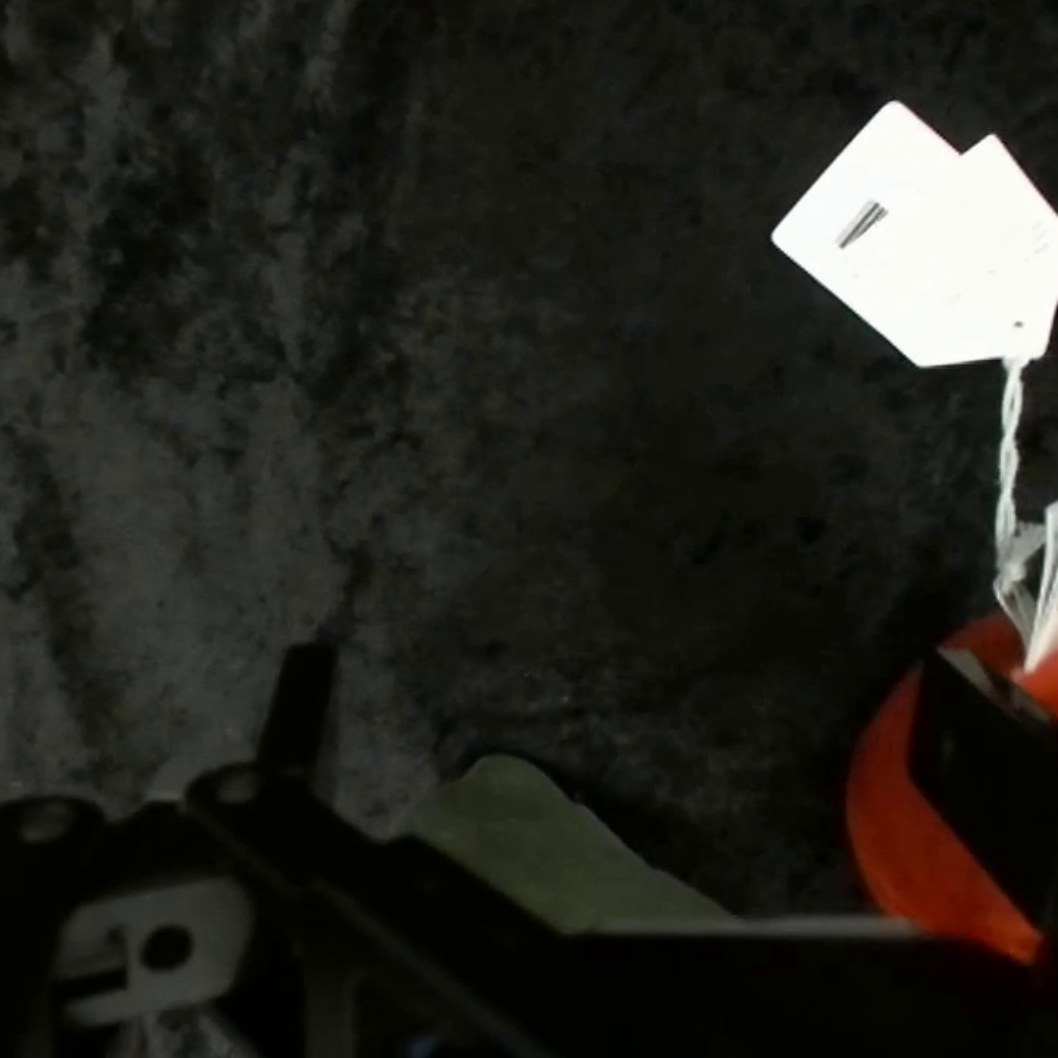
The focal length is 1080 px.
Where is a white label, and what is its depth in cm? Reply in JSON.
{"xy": [922, 229], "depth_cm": 21.1}
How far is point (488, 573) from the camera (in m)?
0.235
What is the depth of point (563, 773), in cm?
24.1
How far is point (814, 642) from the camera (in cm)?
22.9
